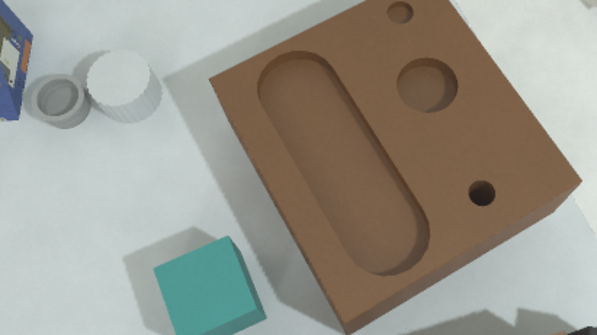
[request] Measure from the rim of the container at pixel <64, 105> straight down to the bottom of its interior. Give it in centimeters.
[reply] 1.3
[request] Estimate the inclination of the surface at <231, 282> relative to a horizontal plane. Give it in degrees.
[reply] 0
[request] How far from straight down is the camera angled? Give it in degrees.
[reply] 20
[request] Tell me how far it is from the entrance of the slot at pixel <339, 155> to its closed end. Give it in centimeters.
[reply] 1.0
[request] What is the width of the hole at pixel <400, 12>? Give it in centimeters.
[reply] 1.5
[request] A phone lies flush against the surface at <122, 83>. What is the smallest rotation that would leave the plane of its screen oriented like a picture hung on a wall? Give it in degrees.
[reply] 90
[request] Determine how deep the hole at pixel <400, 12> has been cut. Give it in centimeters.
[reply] 0.6
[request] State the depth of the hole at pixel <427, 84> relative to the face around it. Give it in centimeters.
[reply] 1.1
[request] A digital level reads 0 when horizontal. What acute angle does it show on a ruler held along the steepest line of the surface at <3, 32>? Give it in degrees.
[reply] 90
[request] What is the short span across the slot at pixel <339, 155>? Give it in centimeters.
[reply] 4.6
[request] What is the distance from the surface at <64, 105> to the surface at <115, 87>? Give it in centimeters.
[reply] 4.7
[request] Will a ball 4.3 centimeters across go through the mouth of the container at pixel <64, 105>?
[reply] No
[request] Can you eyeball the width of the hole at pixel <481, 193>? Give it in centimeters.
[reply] 1.4
